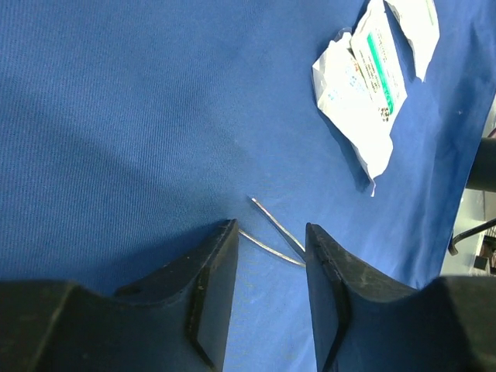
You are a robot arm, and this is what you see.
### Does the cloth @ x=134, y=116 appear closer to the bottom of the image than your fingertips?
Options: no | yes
no

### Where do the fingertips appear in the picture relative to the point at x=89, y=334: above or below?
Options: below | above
above

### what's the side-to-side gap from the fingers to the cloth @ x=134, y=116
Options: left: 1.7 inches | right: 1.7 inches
left: 1.7 inches

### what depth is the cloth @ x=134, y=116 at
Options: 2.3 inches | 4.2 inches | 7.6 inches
4.2 inches

